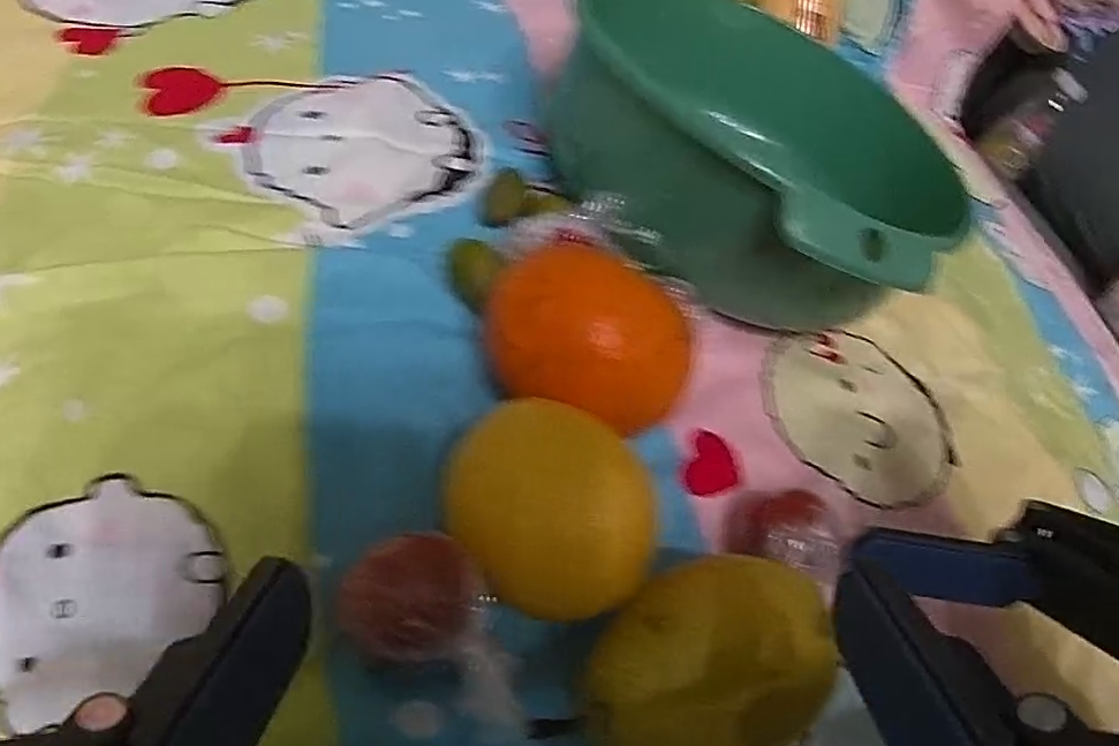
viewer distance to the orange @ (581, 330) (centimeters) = 19.1
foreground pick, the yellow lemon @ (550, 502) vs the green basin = yellow lemon
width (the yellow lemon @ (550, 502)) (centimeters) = 4.5
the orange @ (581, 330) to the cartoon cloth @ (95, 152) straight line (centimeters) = 20.3
